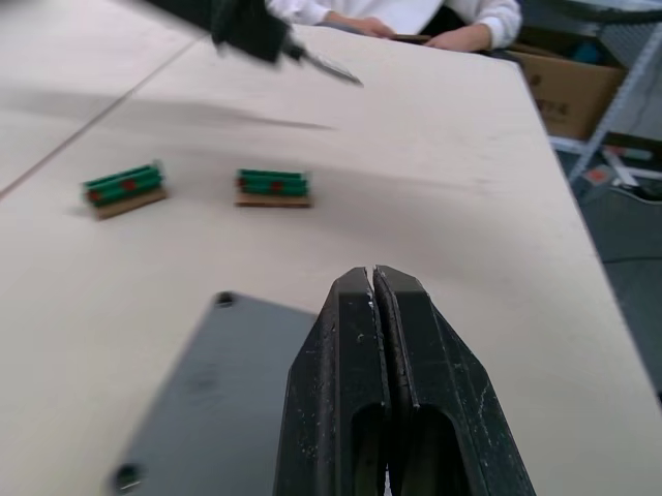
The lid at pixel 223,398 is how far from the camera?
About 12.4 centimetres.
Depth estimate for the spot at pixel 476,179, please.
33.4 centimetres or so.
How far off is the spot at pixel 158,202 from whoever took this picture?
26.8 centimetres, roughly.
